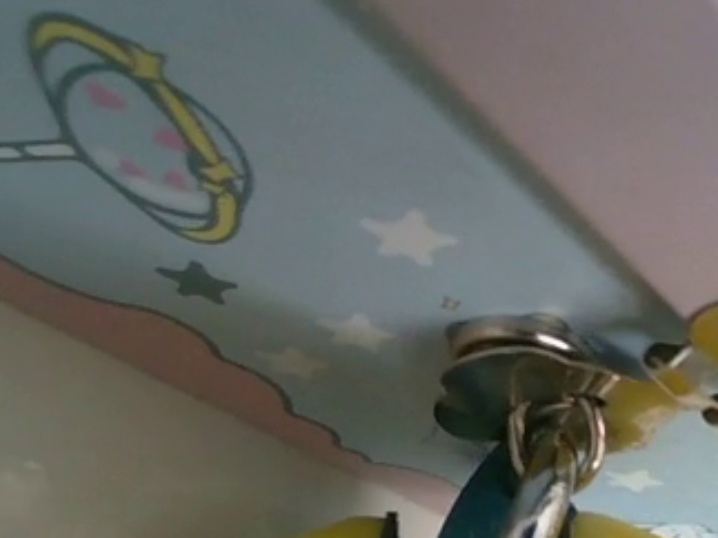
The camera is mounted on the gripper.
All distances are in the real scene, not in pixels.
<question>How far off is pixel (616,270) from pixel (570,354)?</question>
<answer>0.4 inches or so.</answer>
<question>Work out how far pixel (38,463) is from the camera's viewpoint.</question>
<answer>It's 3.5 inches away.</answer>
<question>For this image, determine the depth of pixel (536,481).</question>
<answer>The depth is 2.8 inches.</answer>
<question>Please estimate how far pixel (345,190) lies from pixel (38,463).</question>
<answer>approx 1.9 inches</answer>
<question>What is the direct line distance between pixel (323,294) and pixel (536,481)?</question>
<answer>Estimated: 0.9 inches.</answer>
